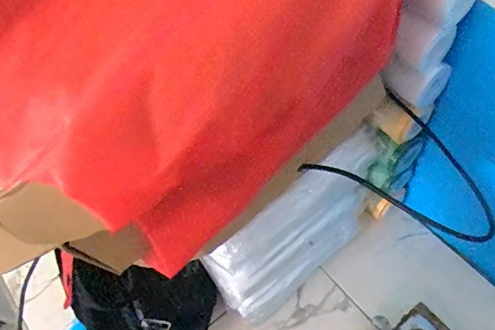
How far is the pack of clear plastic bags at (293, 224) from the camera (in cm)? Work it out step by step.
Opposite edges: (218, 288), (385, 147)
Physical span ≈ 31.3 cm
Span in the image = √((385 − 218)² + (288 − 147)²) = 219 px
Focal length ≈ 440 px
Depth = focal length × physical span / span in the image = 440 × 31.3 / 219 = 62.9 cm
